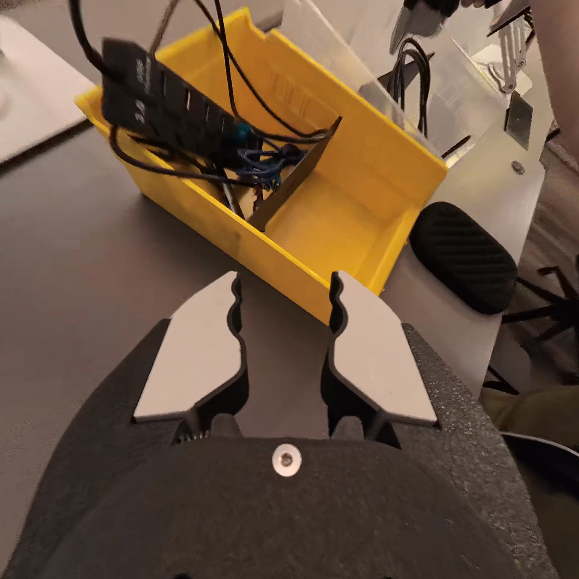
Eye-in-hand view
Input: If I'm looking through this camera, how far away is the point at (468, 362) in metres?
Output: Approx. 0.332 m.
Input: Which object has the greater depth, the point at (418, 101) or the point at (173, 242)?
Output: The point at (418, 101).
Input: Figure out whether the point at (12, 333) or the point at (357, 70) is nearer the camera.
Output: The point at (12, 333).
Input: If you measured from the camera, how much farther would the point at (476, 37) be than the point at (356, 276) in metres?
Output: Approx. 0.359 m.
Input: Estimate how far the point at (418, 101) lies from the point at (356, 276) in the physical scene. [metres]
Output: Approx. 0.335 m.
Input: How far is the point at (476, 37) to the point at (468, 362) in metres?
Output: Approx. 0.911 m.
